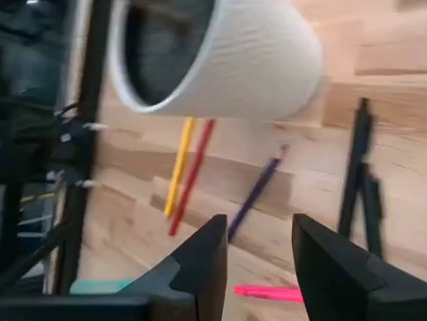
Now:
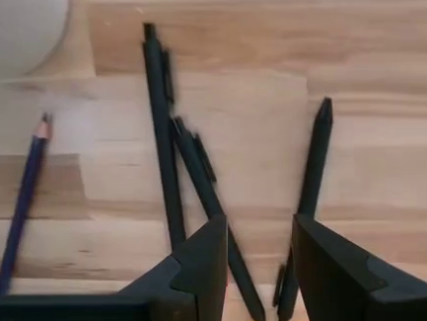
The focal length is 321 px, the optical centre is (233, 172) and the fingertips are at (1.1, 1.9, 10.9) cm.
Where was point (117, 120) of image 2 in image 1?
[325, 157]
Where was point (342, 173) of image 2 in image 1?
out of view
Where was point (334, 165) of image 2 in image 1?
out of view
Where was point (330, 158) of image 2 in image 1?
out of view
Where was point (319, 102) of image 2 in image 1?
out of view
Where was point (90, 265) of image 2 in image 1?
[275, 253]
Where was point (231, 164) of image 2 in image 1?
[399, 210]
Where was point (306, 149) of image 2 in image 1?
out of view
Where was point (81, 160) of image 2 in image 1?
[294, 179]
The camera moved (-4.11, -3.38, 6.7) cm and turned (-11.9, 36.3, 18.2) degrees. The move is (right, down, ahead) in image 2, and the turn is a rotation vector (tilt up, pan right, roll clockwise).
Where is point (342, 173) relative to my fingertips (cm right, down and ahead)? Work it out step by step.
In image 1: out of view, so can't triangulate
Estimated depth ≈ 18.2 cm
Right of the camera = (x - centre x) · depth / focal length = (342 - 233) · 18.2 / 321 = 6.2 cm
Down from the camera = (y - centre y) · depth / focal length = (173 - 172) · 18.2 / 321 = 0.1 cm
Offset = (right, down, depth) - fingertips = (6.2, 0.1, 18.2) - (1.1, 1.9, 10.9) = (5.1, -1.8, 7.3) cm
Is that point where the fingertips would close? no
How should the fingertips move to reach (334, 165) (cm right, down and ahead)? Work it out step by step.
In image 1: out of view, so can't triangulate
Estimated depth ≈ 18.2 cm
Right of the camera = (x - centre x) · depth / focal length = (334 - 233) · 18.2 / 321 = 5.7 cm
Down from the camera = (y - centre y) · depth / focal length = (165 - 172) · 18.2 / 321 = -0.4 cm
Offset = (right, down, depth) - fingertips = (5.7, -0.4, 18.2) - (1.1, 1.9, 10.9) = (4.6, -2.3, 7.3) cm
Is that point where the fingertips would close? no
